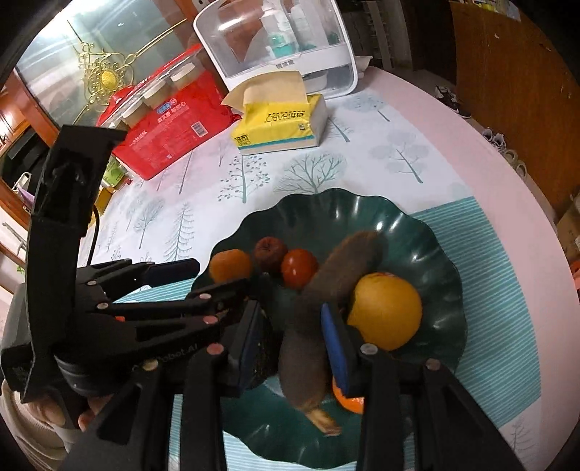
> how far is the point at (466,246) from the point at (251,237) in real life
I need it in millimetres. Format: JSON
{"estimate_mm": 216}
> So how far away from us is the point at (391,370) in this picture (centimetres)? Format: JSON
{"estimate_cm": 6.4}
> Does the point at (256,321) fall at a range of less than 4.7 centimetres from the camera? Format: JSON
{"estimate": false}
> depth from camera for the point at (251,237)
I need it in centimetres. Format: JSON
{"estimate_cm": 22.5}
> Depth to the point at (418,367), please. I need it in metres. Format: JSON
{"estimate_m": 0.067}
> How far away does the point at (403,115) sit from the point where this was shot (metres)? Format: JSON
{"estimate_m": 0.276}
